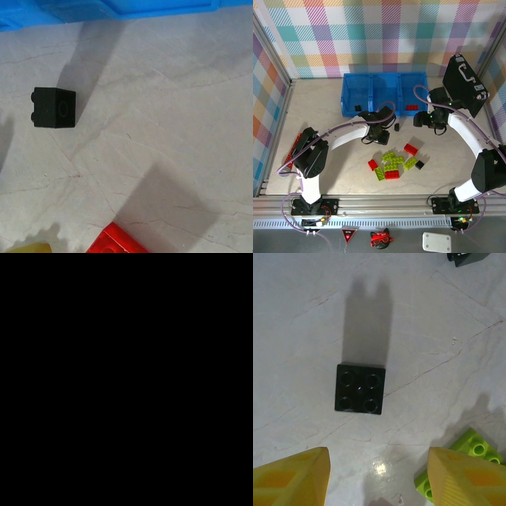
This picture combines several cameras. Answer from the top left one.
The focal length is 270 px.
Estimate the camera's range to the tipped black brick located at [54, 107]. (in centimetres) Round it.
21

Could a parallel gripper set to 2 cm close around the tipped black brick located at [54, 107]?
no

